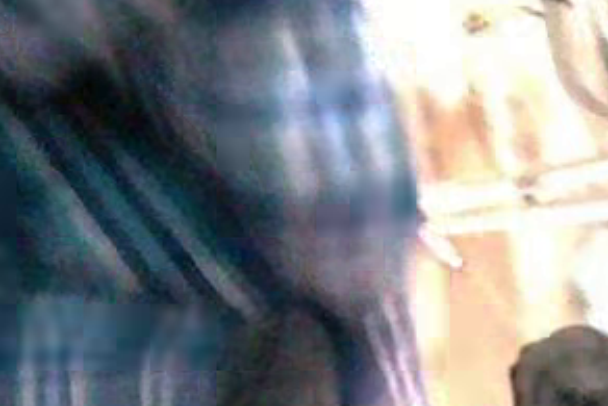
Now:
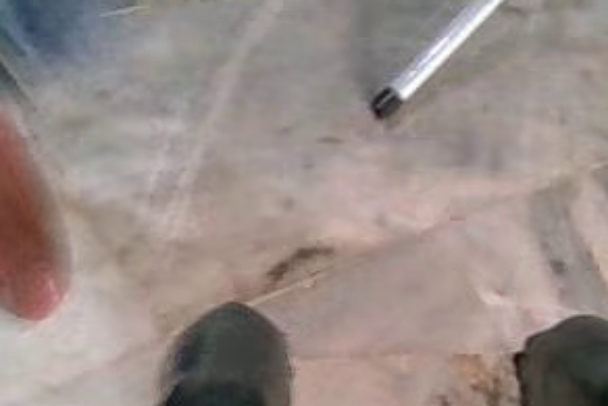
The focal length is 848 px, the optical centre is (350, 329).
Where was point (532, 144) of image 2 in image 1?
hidden
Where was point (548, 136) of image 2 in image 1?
hidden
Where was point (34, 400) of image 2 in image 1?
out of view
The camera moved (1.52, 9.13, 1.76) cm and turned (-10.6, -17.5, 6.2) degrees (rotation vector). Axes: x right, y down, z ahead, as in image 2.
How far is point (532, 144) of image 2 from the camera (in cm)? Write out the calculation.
Match in image 1: hidden, so can't triangulate
Depth by eye ≈ 100.4 cm
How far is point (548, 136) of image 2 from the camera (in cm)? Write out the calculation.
Match in image 1: hidden, so can't triangulate
Depth by eye ≈ 101.3 cm
